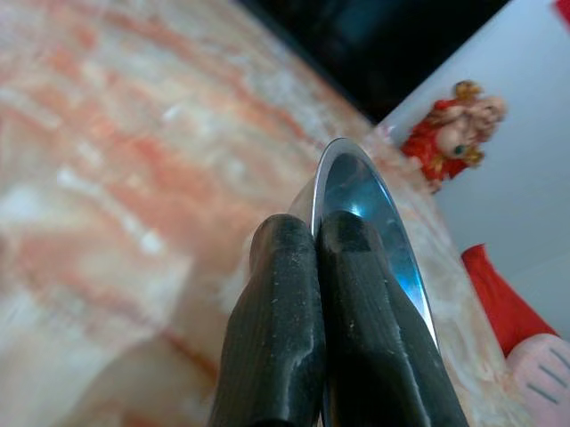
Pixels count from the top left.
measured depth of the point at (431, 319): 0.222 meters
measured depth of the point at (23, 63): 0.236 meters
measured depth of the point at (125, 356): 0.163 meters
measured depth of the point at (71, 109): 0.239 meters
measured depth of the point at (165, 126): 0.297 meters
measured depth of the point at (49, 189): 0.191 meters
